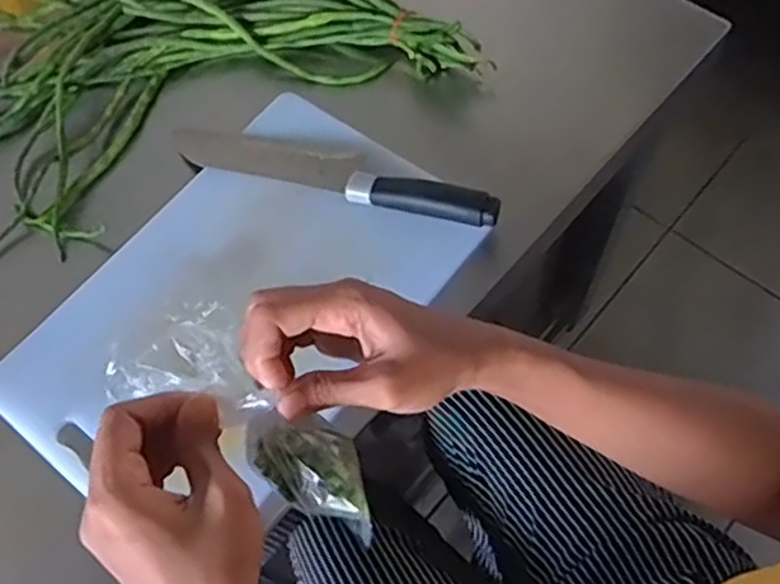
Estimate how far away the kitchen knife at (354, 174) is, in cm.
59.3
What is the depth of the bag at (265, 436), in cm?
34.0
